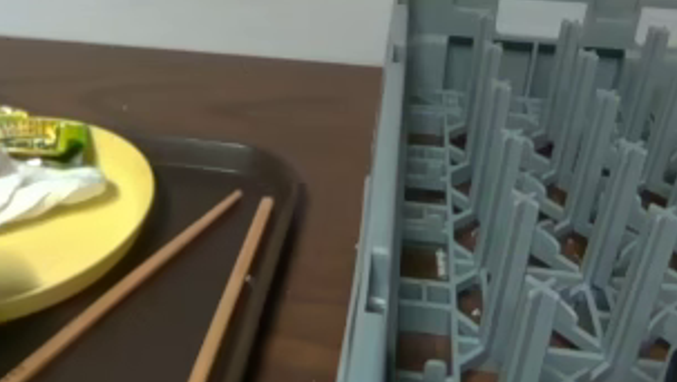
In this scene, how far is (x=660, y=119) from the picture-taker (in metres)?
0.444

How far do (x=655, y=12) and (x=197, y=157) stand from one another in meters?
0.338

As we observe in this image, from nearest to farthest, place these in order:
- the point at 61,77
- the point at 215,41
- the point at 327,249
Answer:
the point at 327,249
the point at 61,77
the point at 215,41

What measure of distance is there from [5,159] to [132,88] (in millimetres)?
170

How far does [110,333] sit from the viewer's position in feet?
1.087

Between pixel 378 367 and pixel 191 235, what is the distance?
21.7cm

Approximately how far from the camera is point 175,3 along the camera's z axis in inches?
23.92

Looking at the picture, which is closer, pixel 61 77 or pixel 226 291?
pixel 226 291

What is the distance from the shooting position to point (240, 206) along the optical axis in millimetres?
425

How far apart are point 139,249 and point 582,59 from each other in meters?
0.324

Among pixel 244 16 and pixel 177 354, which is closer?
pixel 177 354

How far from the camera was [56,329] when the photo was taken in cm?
33.1

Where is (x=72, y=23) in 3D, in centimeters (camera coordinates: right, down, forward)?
(-23.8, -15.0, 62.5)

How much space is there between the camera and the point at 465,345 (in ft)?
1.087

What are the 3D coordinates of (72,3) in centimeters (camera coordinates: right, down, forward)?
(-23.5, -16.5, 61.5)

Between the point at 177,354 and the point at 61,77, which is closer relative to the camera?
the point at 177,354

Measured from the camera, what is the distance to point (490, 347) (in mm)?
328

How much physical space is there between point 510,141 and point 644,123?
0.218 metres

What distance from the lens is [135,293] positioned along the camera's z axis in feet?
1.168

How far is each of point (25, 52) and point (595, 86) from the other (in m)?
0.461

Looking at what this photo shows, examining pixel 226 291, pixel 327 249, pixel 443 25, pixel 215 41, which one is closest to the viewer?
pixel 226 291

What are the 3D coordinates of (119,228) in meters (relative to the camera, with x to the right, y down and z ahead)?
(-0.119, 0.020, 0.387)

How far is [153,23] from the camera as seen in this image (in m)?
0.619
